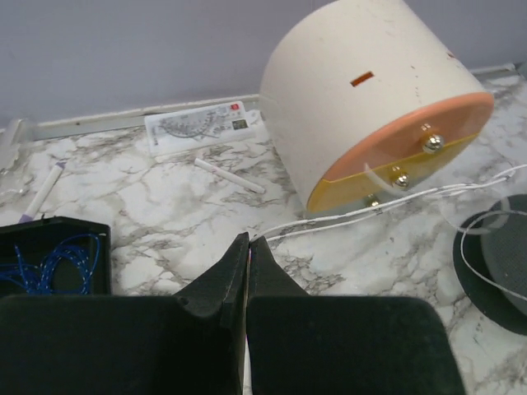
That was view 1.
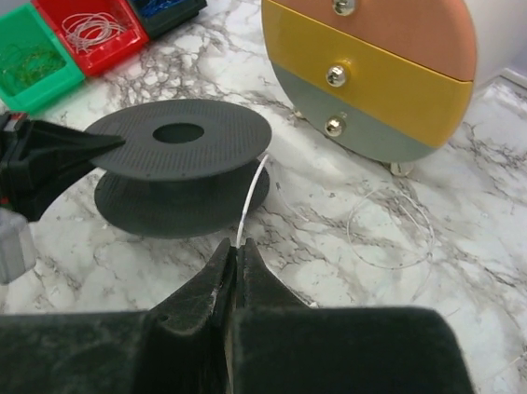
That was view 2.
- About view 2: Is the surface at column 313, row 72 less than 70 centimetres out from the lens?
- yes
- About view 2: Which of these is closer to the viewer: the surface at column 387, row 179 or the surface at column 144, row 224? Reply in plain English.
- Out of the surface at column 387, row 179 and the surface at column 144, row 224, closest to the camera is the surface at column 144, row 224.
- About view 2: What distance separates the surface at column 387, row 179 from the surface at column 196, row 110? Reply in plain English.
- The Euclidean distance from the surface at column 387, row 179 to the surface at column 196, row 110 measures 24.3 centimetres.
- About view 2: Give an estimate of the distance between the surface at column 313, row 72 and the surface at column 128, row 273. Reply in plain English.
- The distance from the surface at column 313, row 72 to the surface at column 128, row 273 is 31.1 centimetres.
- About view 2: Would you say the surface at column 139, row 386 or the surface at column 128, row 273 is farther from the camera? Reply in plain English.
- Depth comparison of the surface at column 139, row 386 and the surface at column 128, row 273: the farther is the surface at column 128, row 273.
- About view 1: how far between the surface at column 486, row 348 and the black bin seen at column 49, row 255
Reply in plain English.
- The surface at column 486, row 348 and the black bin seen at column 49, row 255 sit about 62.4 centimetres from each other.
